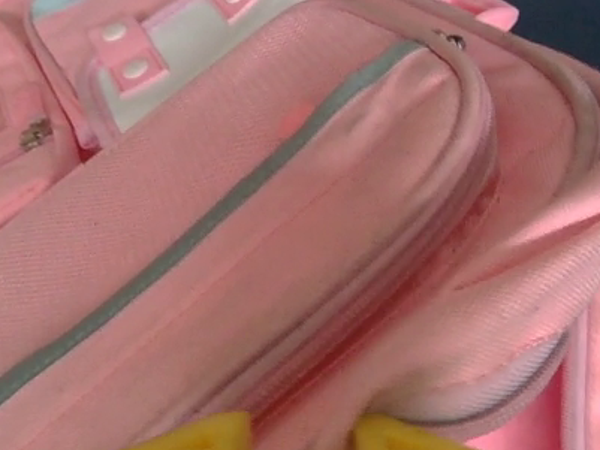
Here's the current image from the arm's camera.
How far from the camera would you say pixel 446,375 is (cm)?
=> The depth is 9.3 centimetres.
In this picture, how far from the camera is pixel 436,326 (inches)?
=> Maybe 3.7 inches.
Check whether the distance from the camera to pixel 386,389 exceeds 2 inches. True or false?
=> True
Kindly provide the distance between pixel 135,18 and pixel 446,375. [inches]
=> Around 10.5 inches.
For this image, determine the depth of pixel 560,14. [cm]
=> Its depth is about 36.8 centimetres.
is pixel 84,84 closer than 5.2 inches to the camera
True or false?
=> False
